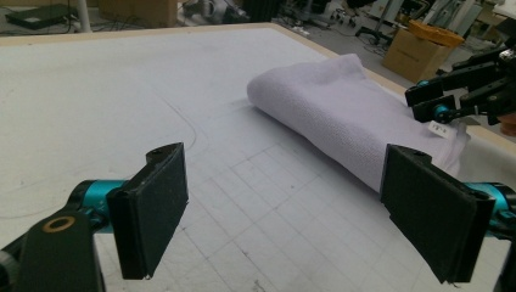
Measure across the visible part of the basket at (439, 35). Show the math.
True size ≈ 44.9 cm
Opposite edges: (409, 27), (460, 42)
Size in the image = √((460 − 409)² + (42 − 27)²) = 53 px
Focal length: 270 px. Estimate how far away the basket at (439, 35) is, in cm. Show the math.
Depth = focal length × true size ÷ size in the image = 270 × 44.9 ÷ 53 = 228.7 cm
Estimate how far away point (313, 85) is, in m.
0.28
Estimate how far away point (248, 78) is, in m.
0.34
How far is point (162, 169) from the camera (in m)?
0.08
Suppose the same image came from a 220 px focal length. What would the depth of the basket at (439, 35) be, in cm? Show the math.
Depth = focal length × true size ÷ size in the image = 220 × 44.9 ÷ 53 = 186.4 cm
